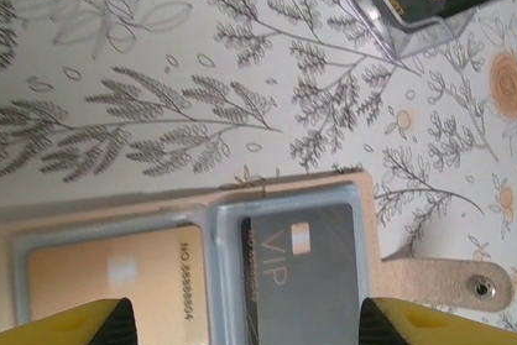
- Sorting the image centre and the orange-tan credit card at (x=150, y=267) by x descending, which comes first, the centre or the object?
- the centre
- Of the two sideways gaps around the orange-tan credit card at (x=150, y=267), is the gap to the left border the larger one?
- no
